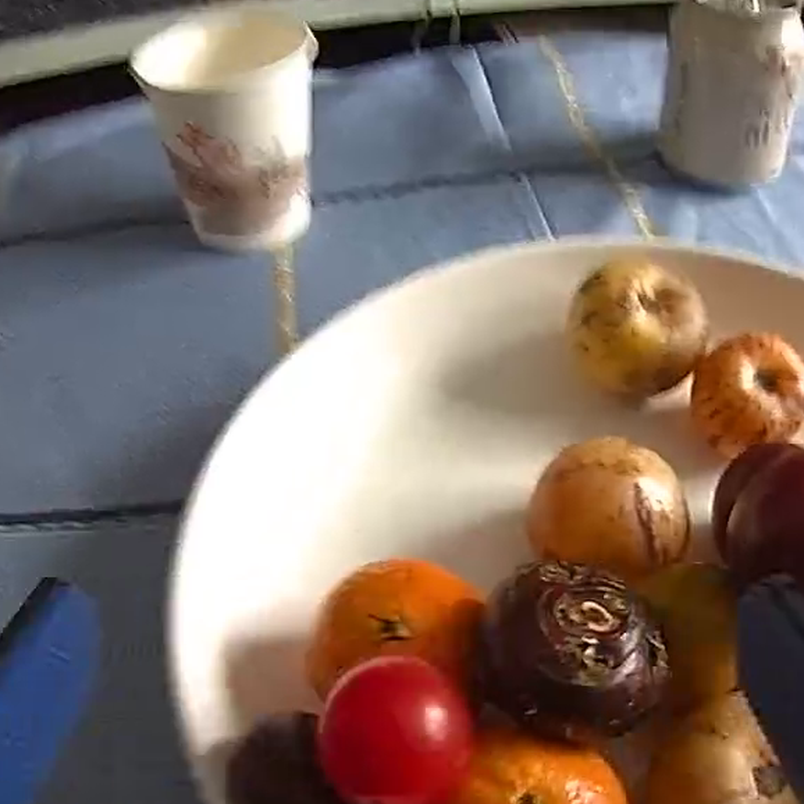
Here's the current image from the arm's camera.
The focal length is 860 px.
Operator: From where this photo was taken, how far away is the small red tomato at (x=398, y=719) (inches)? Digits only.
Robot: 5.8
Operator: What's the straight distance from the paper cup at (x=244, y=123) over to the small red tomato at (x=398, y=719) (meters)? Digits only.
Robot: 0.236
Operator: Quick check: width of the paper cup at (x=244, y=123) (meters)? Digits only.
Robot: 0.060
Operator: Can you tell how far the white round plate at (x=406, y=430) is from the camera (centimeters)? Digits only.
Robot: 26.4
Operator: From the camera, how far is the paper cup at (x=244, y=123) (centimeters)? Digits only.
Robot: 31.3
